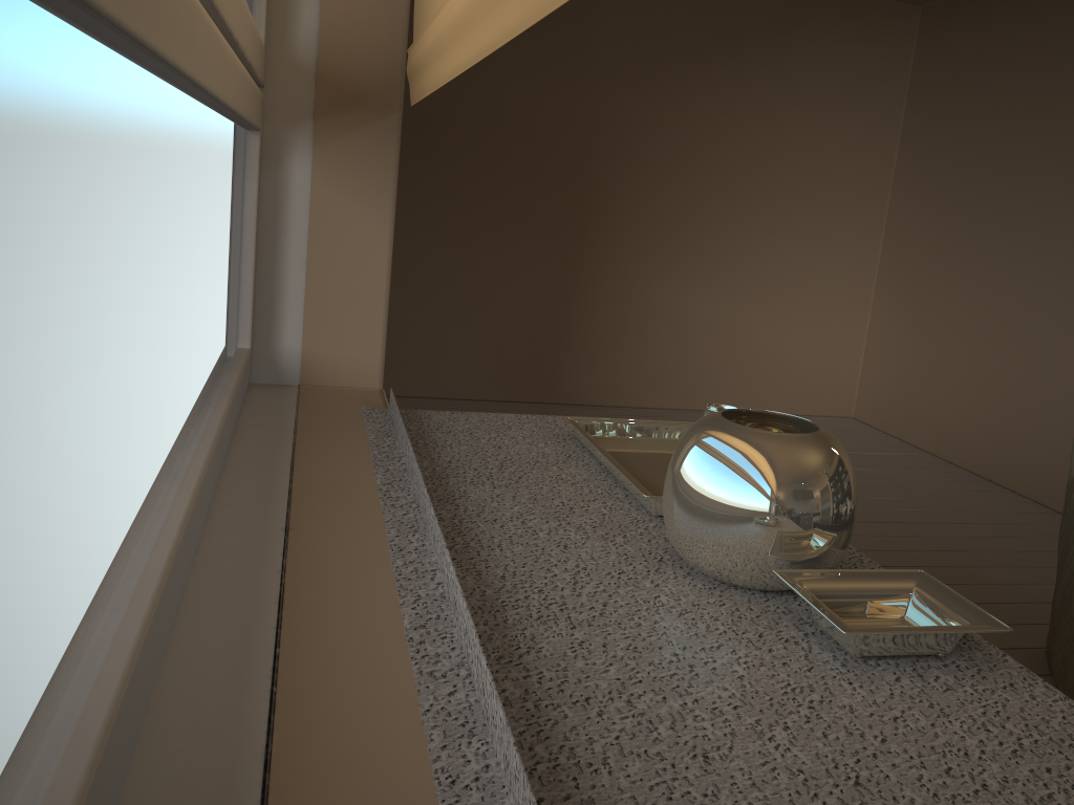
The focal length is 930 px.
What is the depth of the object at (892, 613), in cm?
100.4
